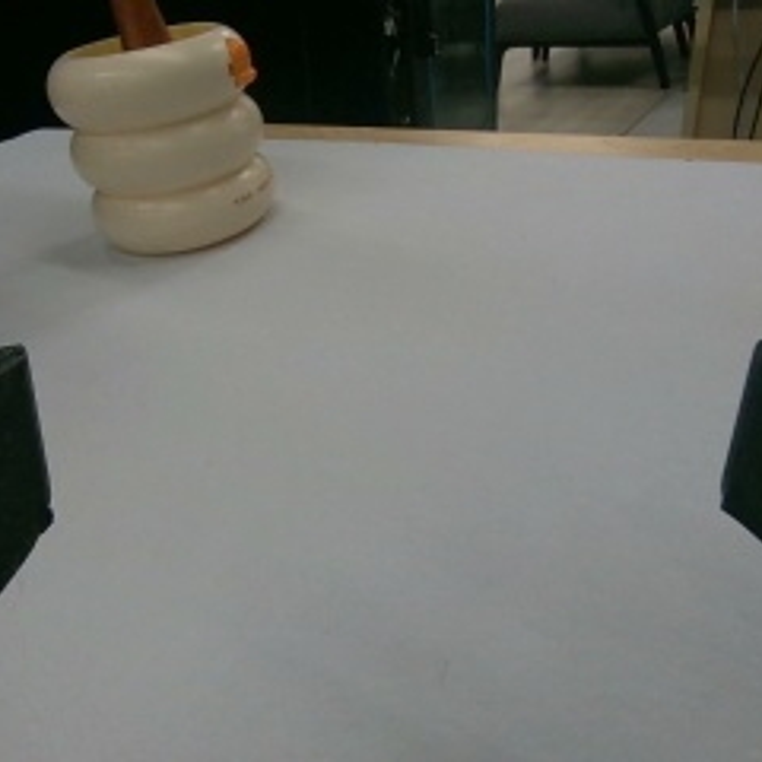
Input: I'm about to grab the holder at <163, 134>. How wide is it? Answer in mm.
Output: My estimate is 100 mm.
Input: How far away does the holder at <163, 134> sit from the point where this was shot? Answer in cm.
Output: Maybe 33.1 cm.
